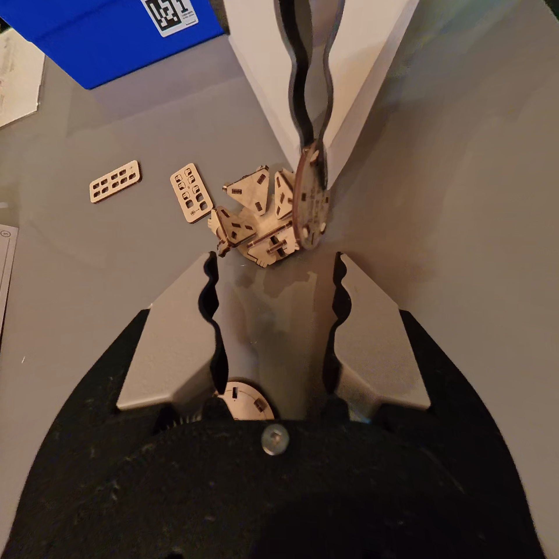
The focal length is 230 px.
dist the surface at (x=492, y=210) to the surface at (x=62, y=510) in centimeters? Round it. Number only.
21

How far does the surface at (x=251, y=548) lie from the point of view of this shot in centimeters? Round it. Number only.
4

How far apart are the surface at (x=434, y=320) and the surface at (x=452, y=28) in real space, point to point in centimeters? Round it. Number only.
22

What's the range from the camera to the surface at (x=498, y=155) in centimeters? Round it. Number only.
15

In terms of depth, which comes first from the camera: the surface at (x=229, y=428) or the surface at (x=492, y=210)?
surface at (x=229, y=428)

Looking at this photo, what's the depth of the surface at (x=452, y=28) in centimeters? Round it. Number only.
18

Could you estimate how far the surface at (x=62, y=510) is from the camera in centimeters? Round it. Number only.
4

